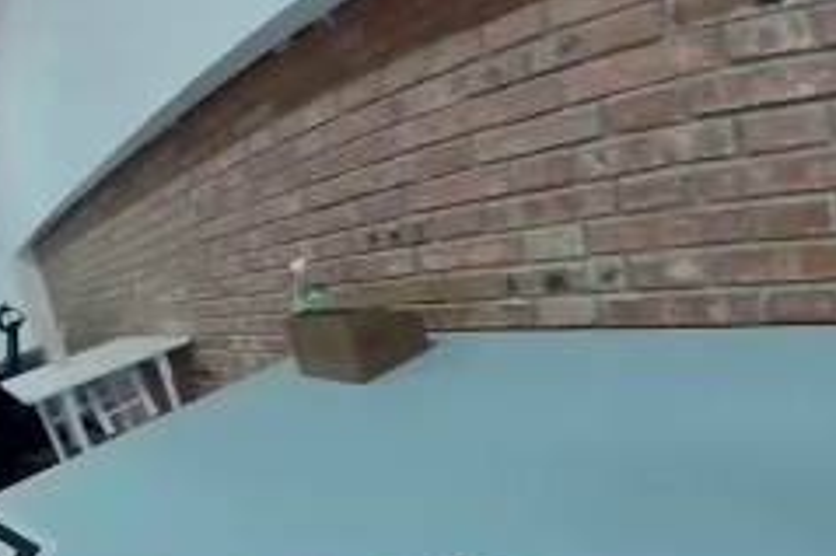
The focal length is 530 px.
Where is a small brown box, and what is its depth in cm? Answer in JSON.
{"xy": [337, 344], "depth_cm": 83.2}
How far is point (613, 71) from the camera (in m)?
0.694
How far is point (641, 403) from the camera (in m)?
0.559
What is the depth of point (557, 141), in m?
0.780
